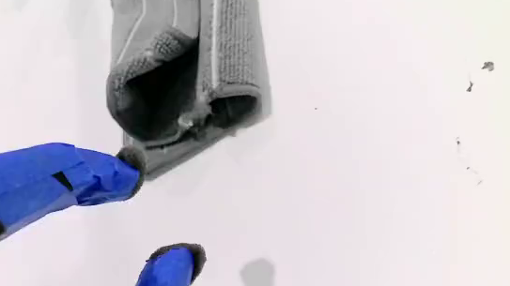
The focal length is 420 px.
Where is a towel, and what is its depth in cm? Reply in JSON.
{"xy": [186, 82], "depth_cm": 25.0}
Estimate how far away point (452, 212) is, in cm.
15.4
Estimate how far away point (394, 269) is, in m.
0.164
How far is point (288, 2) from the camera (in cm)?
21.6
